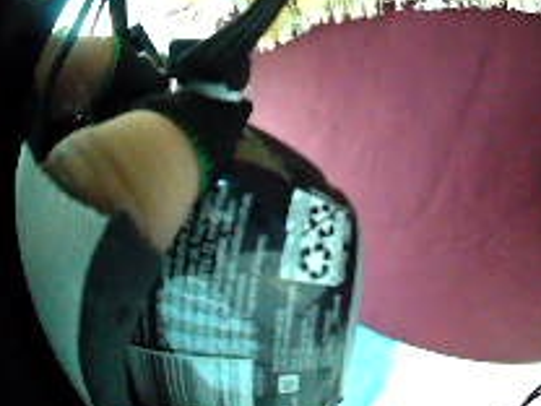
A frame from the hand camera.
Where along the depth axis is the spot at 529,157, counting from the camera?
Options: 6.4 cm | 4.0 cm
4.0 cm
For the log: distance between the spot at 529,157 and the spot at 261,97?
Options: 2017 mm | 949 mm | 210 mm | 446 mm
210 mm
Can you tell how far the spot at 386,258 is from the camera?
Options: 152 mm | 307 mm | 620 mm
152 mm
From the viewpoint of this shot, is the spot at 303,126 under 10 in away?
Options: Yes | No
Yes
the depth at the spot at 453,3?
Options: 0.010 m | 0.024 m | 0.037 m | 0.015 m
0.037 m
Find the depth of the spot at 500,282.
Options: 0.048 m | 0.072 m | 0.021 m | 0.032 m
0.072 m
